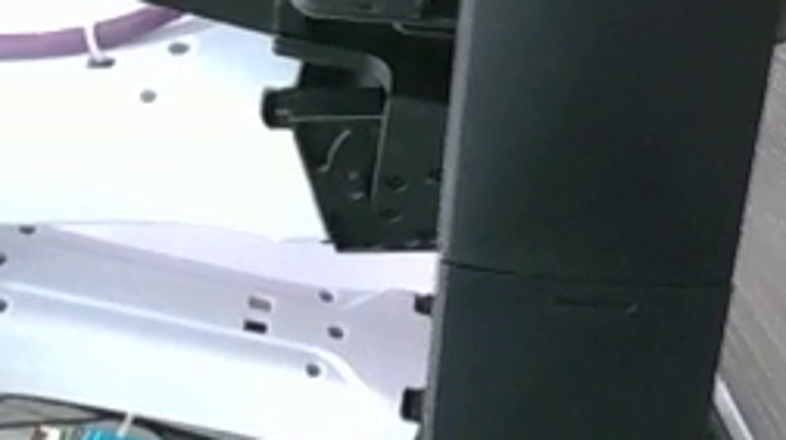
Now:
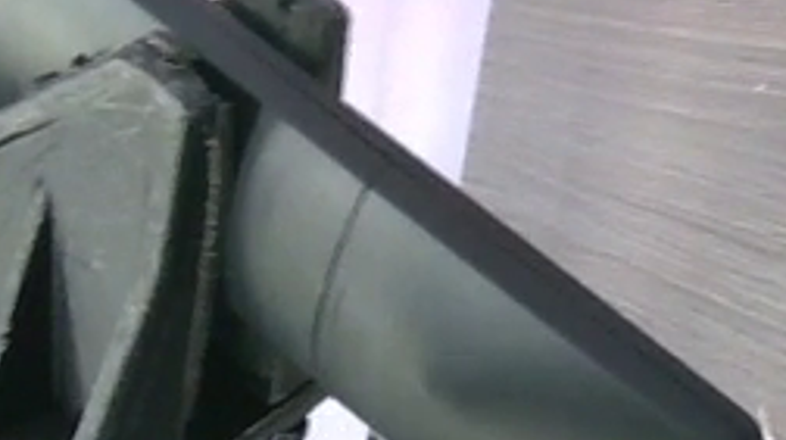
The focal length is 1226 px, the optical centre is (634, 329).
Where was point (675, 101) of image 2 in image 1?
out of view
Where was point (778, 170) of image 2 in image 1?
out of view
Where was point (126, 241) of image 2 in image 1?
hidden
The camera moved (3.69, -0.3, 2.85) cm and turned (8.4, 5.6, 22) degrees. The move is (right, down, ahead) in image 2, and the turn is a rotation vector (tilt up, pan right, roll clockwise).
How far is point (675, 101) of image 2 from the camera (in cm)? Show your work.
In image 1: out of view, so can't triangulate
Depth by eye ~ 49.0 cm
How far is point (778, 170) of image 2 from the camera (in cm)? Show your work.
In image 1: out of view, so can't triangulate
Depth by eye ~ 42.9 cm
